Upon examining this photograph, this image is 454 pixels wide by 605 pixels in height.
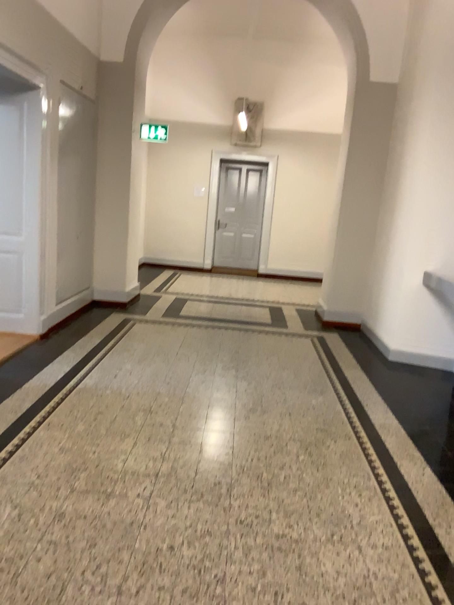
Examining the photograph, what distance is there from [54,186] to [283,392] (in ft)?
9.53

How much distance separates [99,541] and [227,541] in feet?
1.84

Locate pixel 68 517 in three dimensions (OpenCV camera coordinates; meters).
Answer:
(-0.73, 1.00, 2.33)

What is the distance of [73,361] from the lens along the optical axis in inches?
172

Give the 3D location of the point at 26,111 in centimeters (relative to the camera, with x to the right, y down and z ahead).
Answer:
(-184, -172, 459)

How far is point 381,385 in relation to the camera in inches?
176

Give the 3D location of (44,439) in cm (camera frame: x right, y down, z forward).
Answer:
(-109, 83, 301)

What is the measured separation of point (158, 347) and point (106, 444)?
1996 mm

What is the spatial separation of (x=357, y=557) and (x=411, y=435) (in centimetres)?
145

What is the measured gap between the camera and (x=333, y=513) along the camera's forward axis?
8.36ft

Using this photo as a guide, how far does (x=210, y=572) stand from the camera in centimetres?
207

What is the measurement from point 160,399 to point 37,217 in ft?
7.15

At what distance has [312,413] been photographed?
3.75 meters

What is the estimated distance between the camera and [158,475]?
9.00ft

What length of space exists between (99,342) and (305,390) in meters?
2.06

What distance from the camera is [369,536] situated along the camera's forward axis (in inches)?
94.0

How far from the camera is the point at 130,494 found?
255 centimetres

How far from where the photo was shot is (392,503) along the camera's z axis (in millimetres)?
2664
